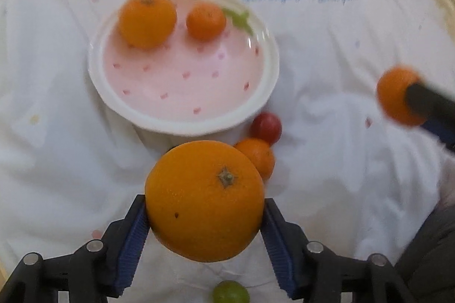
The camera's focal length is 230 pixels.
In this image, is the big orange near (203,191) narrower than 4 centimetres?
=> nope
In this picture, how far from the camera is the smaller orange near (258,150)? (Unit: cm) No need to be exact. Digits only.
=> 20
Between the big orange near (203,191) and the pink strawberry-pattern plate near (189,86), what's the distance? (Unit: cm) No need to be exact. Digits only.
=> 17
